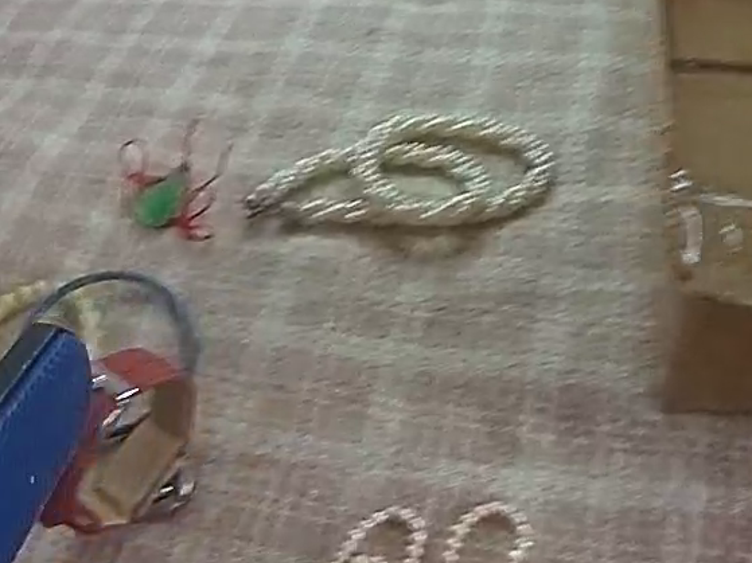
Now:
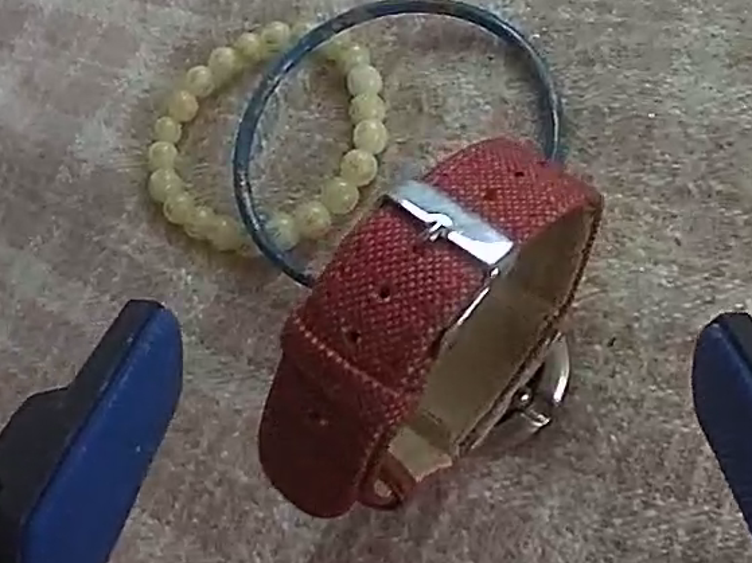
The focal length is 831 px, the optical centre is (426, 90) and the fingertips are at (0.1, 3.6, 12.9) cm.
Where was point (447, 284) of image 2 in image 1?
[102, 405]
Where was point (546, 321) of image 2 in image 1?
[175, 449]
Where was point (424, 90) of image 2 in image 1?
[122, 326]
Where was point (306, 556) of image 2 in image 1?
out of view
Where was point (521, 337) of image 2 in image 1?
[159, 455]
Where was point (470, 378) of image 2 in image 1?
[130, 473]
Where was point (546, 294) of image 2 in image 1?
[173, 433]
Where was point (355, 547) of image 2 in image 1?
out of view
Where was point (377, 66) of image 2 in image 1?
[97, 310]
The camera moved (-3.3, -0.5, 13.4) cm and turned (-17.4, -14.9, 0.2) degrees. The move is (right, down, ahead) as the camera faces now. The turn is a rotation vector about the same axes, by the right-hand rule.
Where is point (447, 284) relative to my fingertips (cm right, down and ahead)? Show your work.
Same point in image 1: (102, 405)
Lens distortion: too large to triangulate
Depth by eye ≈ 10.0 cm
Right of the camera = (x - centre x) * depth / focal length = (447 - 426) * 10.0 / 831 = 0.3 cm
Down from the camera = (y - centre y) * depth / focal length = (284 - 90) * 10.0 / 831 = 2.3 cm
Offset = (right, down, depth) - fingertips = (0.3, 2.3, 10.0) - (0.1, 3.6, 12.9) = (0.2, -1.3, -2.9) cm
Between the fingers? no
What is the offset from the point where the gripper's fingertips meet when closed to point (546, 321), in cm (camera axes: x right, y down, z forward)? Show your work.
Same point in image 1: (175, 449)
Lens distortion: too large to triangulate
Depth by eye ≈ 13.1 cm
Right of the camera ≈ 2.0 cm
Down from the camera ≈ 3.8 cm
Offset = (right, down, depth) - fingertips = (2.0, 3.8, 13.1) - (0.1, 3.6, 12.9) = (1.9, 0.2, 0.2) cm
Between the fingers? yes
